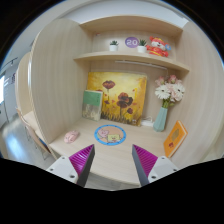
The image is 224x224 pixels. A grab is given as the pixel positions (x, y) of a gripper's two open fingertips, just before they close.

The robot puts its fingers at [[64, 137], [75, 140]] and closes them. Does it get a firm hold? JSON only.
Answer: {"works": true}

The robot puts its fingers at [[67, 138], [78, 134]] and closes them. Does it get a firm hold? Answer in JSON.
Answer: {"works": false, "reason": "too_narrow"}

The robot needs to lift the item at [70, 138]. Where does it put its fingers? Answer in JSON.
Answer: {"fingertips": [[63, 139], [73, 142]]}

